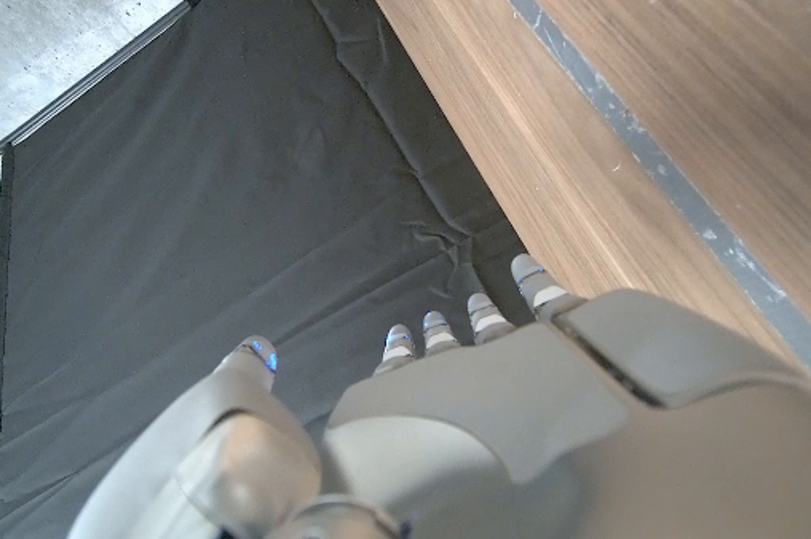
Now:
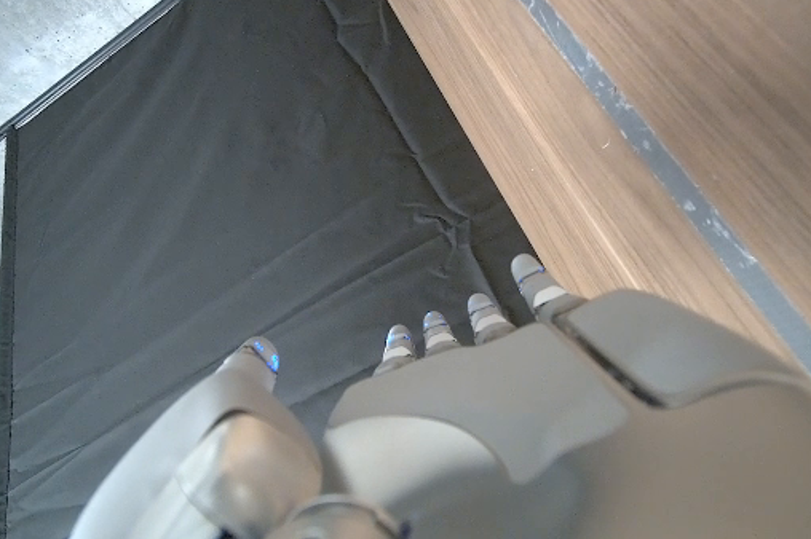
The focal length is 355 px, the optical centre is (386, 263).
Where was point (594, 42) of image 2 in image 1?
[604, 63]
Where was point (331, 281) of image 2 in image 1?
[330, 301]
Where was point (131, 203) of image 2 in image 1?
[127, 221]
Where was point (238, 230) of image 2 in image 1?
[236, 248]
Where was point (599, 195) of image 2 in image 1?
[608, 217]
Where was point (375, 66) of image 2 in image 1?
[375, 82]
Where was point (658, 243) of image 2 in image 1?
[674, 269]
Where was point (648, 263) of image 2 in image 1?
[663, 289]
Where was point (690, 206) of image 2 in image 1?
[710, 234]
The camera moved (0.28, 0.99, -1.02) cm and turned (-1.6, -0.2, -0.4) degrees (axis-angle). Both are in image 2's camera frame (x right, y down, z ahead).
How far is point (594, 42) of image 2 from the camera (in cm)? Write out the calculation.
Same point in image 1: (604, 63)
Lens distortion: small, but non-square pixels can throw off triangulation
Depth by eye ≈ 19.9 cm
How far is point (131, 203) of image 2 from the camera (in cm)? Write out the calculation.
Same point in image 1: (127, 221)
Lens distortion: small
Corrected for the turn = (127, 221) rotated by (1.6, 0.2, 0.4) degrees = (128, 209)
Parallax in y = 209 - 203 = 6 px, too small to triangulate
Depth by eye ≈ 65.1 cm
